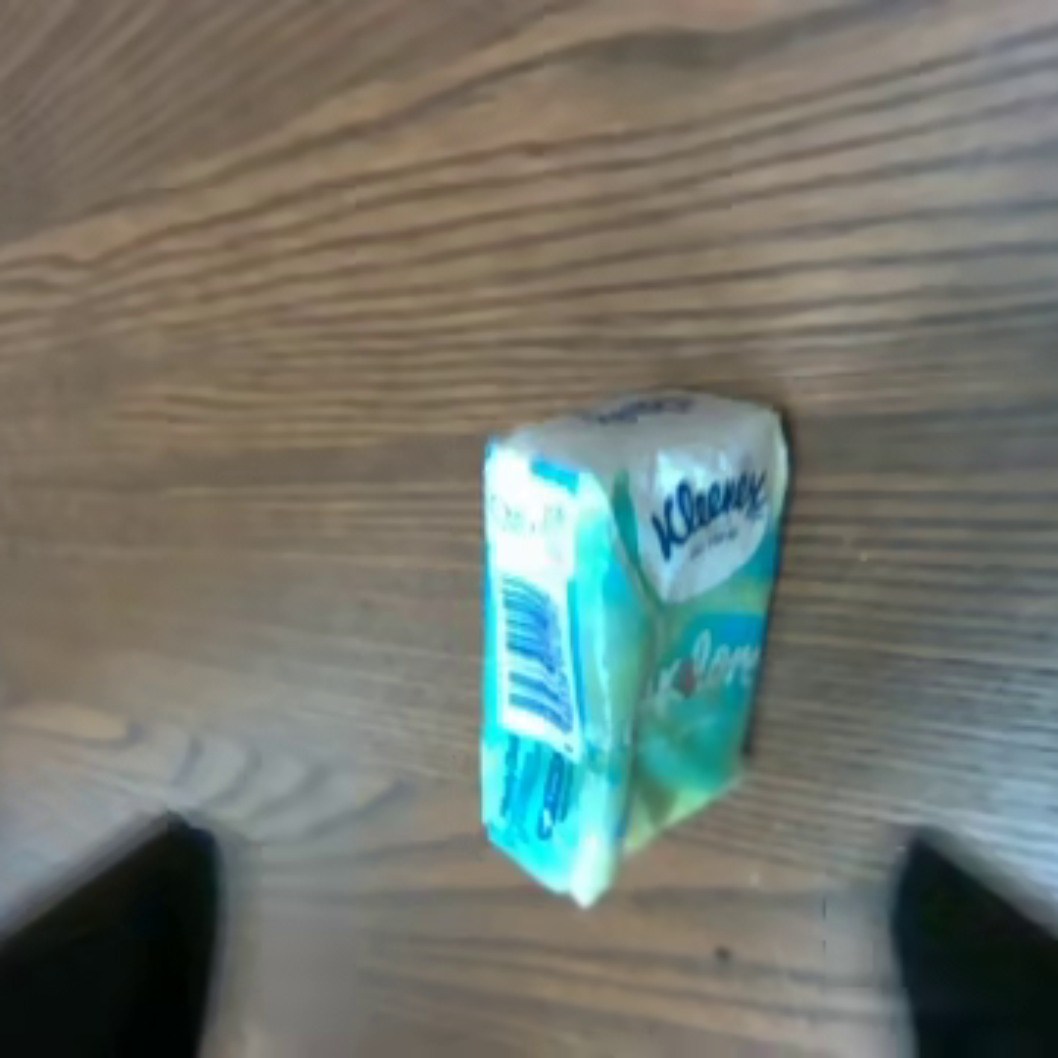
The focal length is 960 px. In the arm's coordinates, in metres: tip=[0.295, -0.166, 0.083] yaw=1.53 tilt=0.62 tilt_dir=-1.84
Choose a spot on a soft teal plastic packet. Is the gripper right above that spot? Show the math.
Soft teal plastic packet: pixel (633, 486)
Going straight down, the gripper lands at: (841, 593)
Error right in the image ≈ -0.016 m
Error up in the image ≈ 0.027 m
Image right, in the arm's axes = (cos(yaw), sin(yaw)) = (cos(1.53), sin(1.53)) = (0.041, 0.999)
Image up, in the arm's axes = (-sin(yaw), cos(yaw)) = (-0.999, 0.041)
Move = error right * image right + error up * image up = -0.016 * (0.041, 0.999) + 0.027 * (-0.999, 0.041) = (-0.028, -0.015) m
Target = tip + move = (0.295, -0.166) + (-0.028, -0.015) = (0.267, -0.181) m
Length of the move = sqrt((-0.028)^2 + (-0.015)^2) = 0.032 m
Lined up (within 0.02 m)? 0.032 >= 0.02, so no
